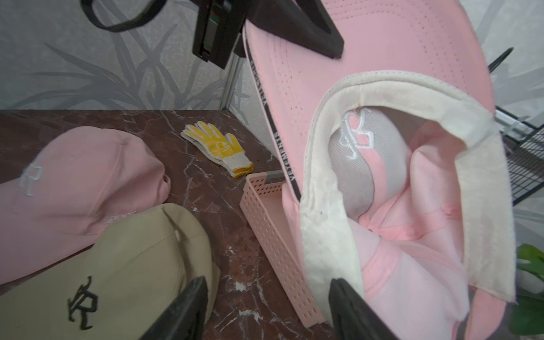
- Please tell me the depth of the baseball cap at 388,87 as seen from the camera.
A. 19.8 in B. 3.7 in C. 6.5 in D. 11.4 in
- C. 6.5 in
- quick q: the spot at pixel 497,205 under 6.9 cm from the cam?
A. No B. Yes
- A. No
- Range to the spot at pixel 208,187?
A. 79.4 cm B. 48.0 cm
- B. 48.0 cm
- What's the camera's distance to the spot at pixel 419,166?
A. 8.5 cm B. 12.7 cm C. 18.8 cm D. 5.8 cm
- C. 18.8 cm
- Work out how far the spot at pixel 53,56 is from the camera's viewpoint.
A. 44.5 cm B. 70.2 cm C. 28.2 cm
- A. 44.5 cm
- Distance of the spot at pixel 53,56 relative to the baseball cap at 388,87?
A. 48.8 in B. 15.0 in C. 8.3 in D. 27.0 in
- D. 27.0 in
